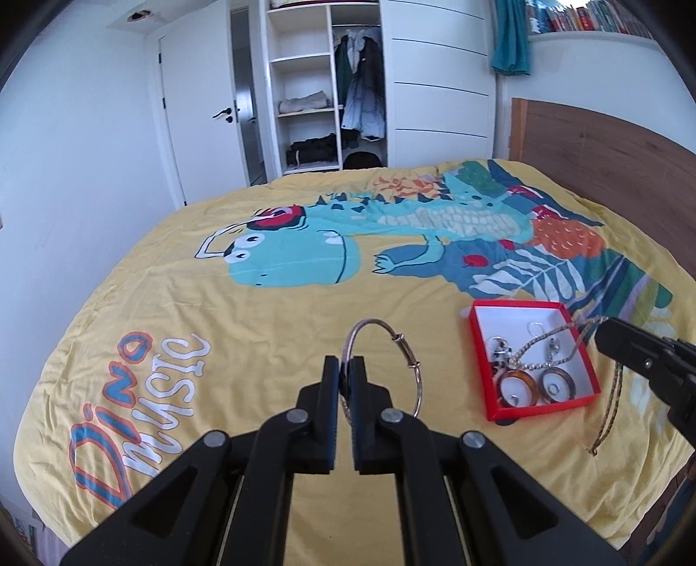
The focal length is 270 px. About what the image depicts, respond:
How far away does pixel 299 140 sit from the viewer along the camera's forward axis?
1.734 m

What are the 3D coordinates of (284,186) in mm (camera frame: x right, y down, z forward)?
(-261, -462, 1067)

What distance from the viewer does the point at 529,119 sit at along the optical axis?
0.943 metres

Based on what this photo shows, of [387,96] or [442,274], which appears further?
[387,96]

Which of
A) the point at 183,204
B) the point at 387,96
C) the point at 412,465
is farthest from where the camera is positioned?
the point at 183,204

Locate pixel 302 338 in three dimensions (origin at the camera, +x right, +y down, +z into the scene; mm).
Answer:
(-71, 73, 437)

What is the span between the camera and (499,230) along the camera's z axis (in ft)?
2.213

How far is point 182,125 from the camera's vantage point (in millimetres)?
1510

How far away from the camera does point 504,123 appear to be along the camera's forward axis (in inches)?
47.84

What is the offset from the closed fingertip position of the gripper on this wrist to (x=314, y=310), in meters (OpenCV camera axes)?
(-0.055, -0.005, 0.352)

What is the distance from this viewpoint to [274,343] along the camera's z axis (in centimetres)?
43.2

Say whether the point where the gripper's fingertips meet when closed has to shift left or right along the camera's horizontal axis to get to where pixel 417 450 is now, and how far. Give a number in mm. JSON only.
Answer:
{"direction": "right", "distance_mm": 20}

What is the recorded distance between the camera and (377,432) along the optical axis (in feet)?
0.246

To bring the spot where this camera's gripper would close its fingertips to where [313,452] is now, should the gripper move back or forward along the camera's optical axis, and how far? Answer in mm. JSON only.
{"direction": "back", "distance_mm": 61}

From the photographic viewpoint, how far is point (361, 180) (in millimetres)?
1068

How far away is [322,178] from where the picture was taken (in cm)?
110.1

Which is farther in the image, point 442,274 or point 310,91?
point 310,91

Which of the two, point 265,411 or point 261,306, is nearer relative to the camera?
point 265,411

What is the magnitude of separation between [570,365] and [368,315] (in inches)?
15.05

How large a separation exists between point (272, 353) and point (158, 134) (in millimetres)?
2378

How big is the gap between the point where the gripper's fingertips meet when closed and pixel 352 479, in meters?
0.216

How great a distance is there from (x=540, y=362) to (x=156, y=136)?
107.22 inches

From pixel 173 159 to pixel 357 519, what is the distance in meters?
2.558

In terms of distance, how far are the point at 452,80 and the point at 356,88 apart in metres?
0.586

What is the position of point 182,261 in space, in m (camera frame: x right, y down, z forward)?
(-0.468, -0.095, 0.664)

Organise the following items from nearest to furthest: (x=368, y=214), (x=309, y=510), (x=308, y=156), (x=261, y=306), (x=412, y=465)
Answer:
(x=412, y=465) < (x=309, y=510) < (x=261, y=306) < (x=368, y=214) < (x=308, y=156)

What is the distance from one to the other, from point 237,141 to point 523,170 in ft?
5.550
